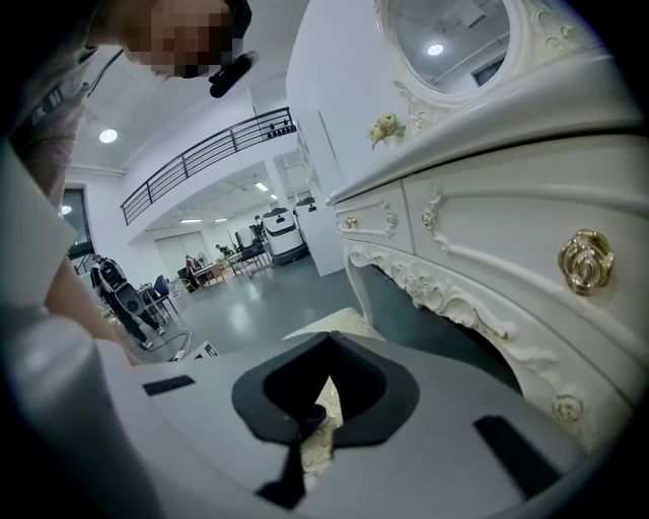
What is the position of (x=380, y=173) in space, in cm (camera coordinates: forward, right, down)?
(20.6, 7.7, -12.5)

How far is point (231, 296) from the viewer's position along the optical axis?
2.333 m

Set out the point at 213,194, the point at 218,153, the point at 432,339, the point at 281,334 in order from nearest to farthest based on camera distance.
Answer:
the point at 432,339, the point at 281,334, the point at 218,153, the point at 213,194

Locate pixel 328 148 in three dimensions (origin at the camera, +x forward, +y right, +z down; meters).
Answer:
(1.535, -0.009, -1.247)

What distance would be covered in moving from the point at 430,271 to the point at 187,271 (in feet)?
21.031

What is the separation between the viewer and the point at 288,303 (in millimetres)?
1559

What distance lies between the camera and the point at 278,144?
3119mm

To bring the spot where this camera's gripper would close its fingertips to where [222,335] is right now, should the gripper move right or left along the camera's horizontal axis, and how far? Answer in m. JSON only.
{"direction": "left", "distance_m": 1.111}

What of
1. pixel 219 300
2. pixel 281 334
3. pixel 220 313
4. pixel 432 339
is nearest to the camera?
pixel 432 339

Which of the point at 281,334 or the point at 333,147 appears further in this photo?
the point at 333,147

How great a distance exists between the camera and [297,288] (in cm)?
183.4

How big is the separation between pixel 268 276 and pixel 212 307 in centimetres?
110.7

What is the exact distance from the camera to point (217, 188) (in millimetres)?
3452

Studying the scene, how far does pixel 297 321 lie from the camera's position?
121.4cm

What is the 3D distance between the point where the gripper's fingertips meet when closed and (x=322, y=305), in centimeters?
126.7

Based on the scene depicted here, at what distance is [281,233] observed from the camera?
289.8 centimetres

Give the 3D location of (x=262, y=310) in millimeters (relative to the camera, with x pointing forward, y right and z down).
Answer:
(1582, -741, 588)

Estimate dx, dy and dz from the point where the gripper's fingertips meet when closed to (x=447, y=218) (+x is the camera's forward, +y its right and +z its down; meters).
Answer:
(0.034, 0.136, -0.096)

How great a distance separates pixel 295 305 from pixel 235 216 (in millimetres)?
4751

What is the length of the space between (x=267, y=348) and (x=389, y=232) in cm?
26.5

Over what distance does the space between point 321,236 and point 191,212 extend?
214.32 inches

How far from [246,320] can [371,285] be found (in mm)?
1341

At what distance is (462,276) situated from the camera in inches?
5.52

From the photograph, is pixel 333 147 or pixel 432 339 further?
pixel 333 147

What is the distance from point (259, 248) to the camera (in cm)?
297.2

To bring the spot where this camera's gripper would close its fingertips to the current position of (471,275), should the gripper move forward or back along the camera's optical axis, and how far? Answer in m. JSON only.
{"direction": "forward", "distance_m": 0.021}
